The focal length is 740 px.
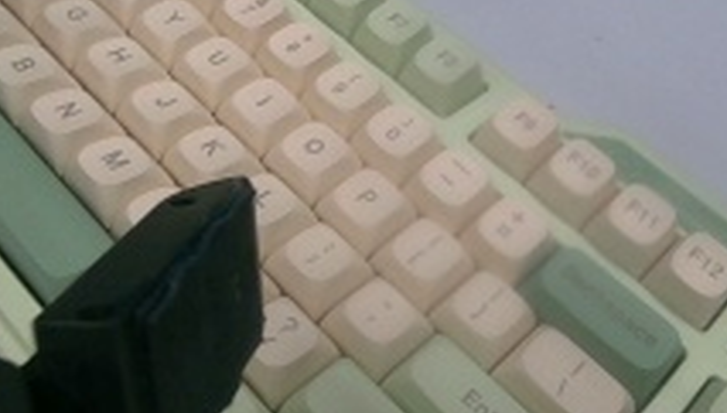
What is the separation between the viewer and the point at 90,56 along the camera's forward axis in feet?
0.63

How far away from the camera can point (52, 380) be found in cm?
7.0

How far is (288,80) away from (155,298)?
13.0 cm

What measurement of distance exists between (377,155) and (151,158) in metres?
0.05

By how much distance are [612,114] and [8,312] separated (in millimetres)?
194

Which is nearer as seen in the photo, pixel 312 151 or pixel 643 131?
pixel 312 151

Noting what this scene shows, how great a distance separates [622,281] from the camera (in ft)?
0.53

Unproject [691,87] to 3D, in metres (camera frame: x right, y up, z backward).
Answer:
(0.126, 0.046, -0.272)

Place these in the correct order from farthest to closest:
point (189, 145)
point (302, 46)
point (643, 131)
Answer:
point (643, 131), point (302, 46), point (189, 145)

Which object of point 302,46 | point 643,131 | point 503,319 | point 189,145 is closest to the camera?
point 503,319

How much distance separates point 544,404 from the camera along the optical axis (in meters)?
0.15

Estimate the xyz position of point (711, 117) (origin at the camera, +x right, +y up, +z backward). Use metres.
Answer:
(0.130, 0.033, -0.263)

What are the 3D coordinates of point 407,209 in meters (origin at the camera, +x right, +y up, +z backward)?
(0.011, -0.001, -0.174)

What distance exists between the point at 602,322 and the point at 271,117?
92 mm

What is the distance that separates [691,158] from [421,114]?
0.363 feet

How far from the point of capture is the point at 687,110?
10.34 inches

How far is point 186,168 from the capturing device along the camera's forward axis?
176mm

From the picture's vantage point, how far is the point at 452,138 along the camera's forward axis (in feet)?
0.64

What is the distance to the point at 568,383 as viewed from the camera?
0.15 m

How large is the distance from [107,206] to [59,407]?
103 millimetres

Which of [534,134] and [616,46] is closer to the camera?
[534,134]

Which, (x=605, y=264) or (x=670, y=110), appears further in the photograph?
(x=670, y=110)

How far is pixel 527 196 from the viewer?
0.18 meters
